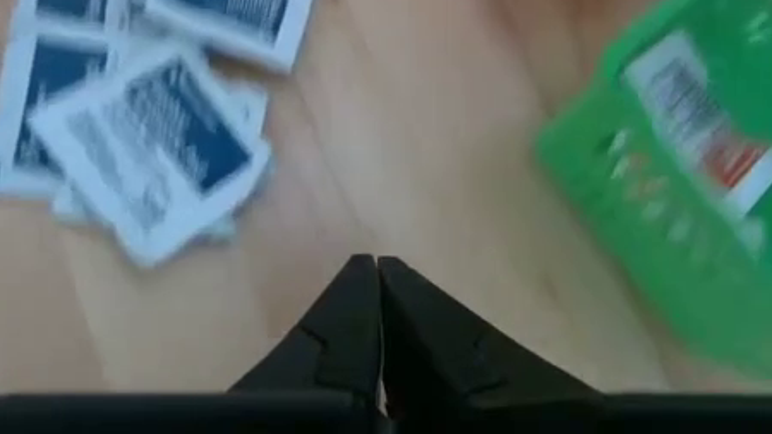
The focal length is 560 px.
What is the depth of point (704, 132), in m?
0.20
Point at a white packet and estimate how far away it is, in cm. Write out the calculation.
Location: (160, 155)
Edge pixels: (108, 79), (212, 222)
Size in the image = sqrt((212 - 108)**2 + (222 - 79)**2) = 177 px
True size ~ 4.9 cm
Depth = focal length * true size / size in the image = 560 * 4.9 / 177 = 15.5 cm
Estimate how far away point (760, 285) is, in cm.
13.4
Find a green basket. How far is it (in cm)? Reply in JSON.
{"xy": [752, 266], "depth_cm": 13.1}
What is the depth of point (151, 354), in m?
0.15
